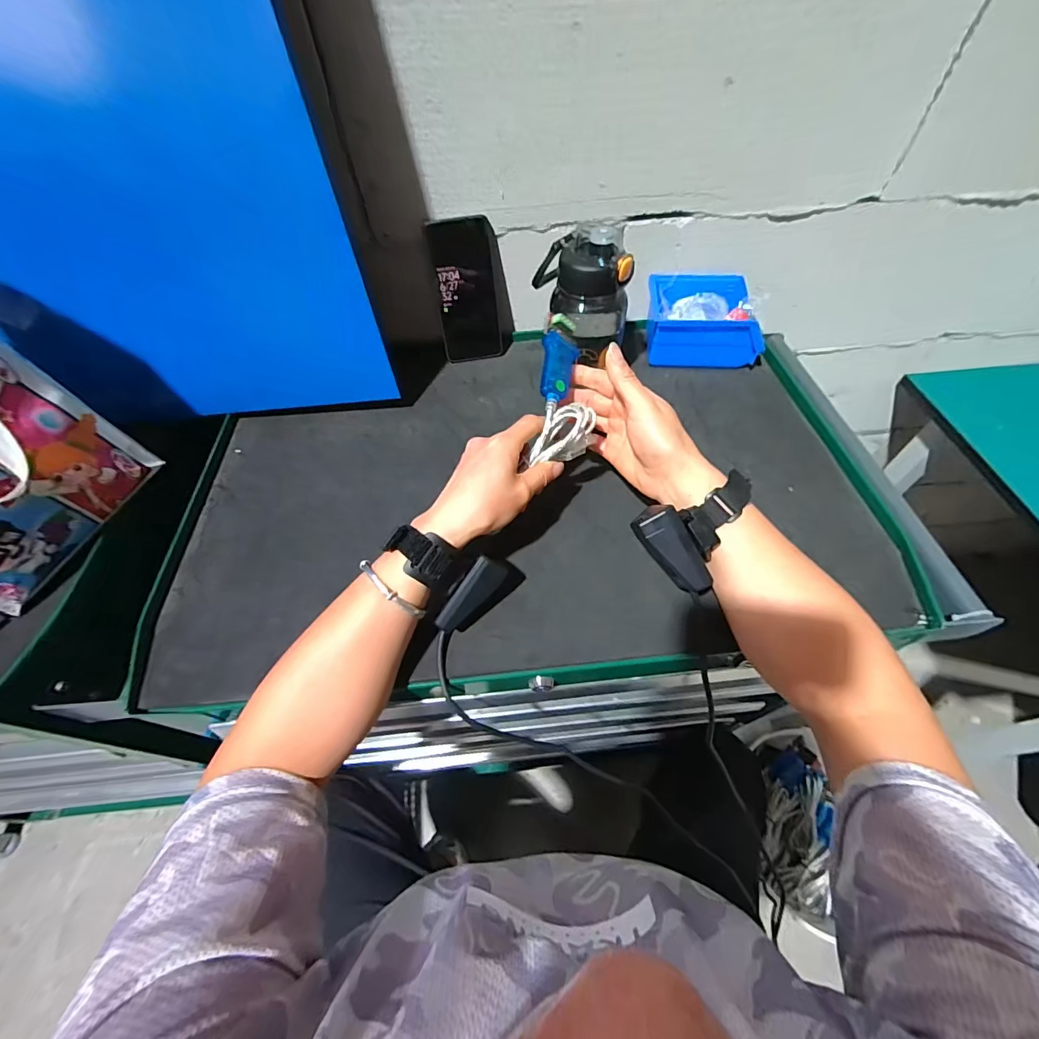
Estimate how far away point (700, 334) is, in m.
0.53
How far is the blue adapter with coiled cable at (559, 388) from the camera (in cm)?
39.3
